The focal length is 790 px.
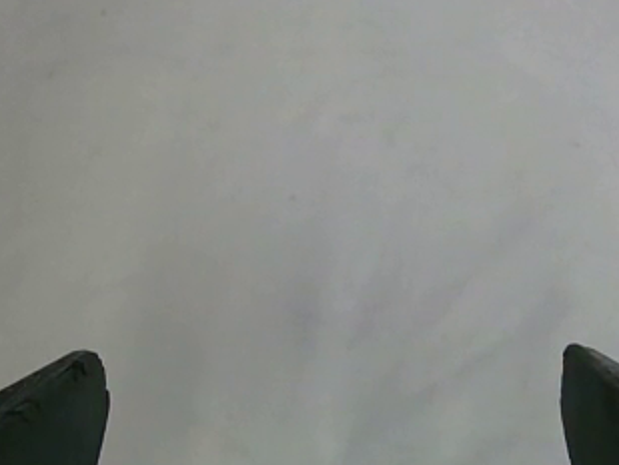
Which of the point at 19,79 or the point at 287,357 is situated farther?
the point at 19,79

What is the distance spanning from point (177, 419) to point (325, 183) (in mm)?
98

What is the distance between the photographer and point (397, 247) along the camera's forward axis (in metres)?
0.279

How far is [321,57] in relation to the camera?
0.296m

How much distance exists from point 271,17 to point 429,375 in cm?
14.5

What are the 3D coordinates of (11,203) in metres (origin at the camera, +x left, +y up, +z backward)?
(0.107, 0.010, -0.282)

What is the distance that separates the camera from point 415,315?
0.898 feet

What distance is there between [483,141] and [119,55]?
139 mm

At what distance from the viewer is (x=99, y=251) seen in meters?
0.278

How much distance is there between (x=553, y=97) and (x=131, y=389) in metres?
0.186

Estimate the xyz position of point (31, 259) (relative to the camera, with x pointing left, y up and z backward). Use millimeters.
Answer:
(98, -10, -278)

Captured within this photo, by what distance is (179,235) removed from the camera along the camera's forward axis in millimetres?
280

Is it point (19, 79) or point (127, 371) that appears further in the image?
point (19, 79)

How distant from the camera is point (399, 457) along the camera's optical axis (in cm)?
26.3

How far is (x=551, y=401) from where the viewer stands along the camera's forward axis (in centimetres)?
26.7

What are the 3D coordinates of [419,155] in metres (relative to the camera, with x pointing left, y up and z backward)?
(-0.040, 0.028, -0.287)

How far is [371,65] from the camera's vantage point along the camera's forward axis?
0.968 ft

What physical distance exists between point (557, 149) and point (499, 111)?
0.026 meters

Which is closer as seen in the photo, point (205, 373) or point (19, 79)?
point (205, 373)

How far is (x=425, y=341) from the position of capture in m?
0.272
